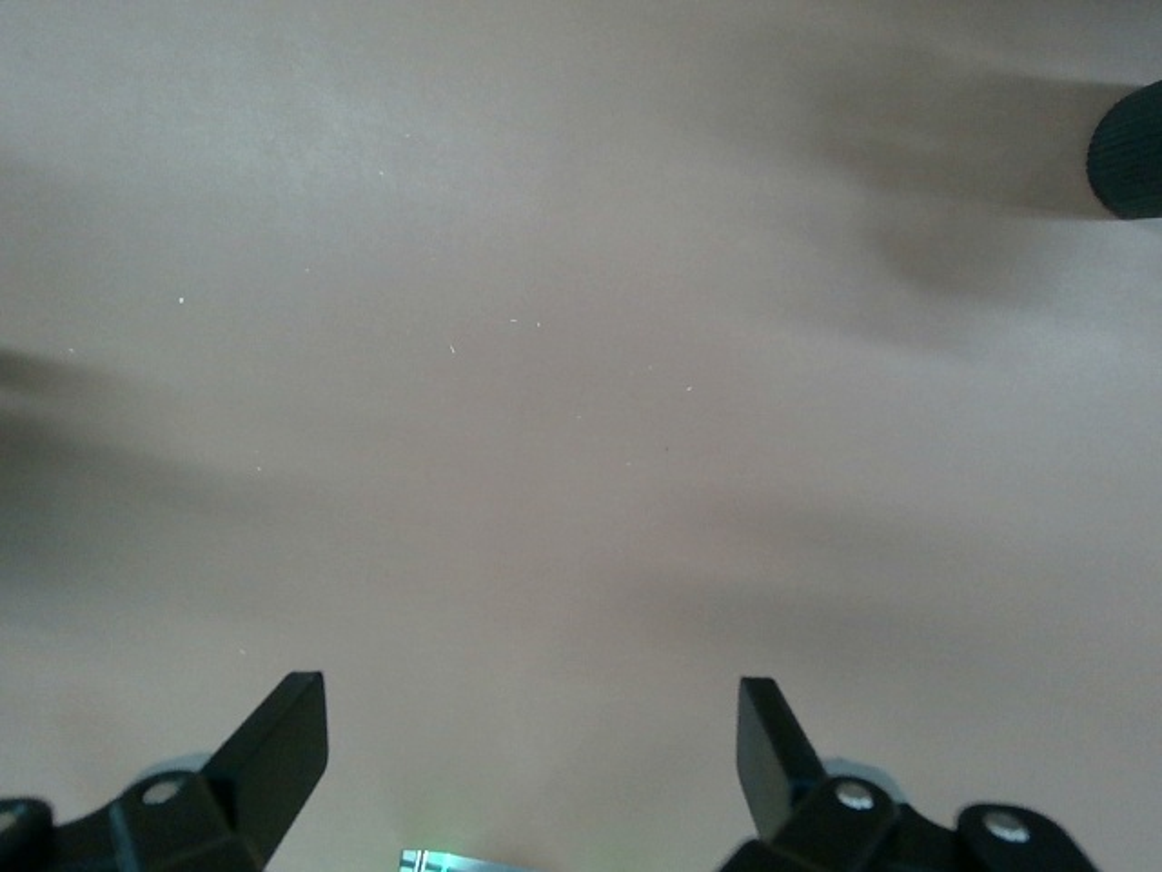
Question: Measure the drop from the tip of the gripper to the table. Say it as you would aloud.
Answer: forty-two centimetres

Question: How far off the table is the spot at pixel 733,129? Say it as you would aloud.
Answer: zero centimetres

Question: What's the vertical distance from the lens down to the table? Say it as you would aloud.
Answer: fifty-six centimetres

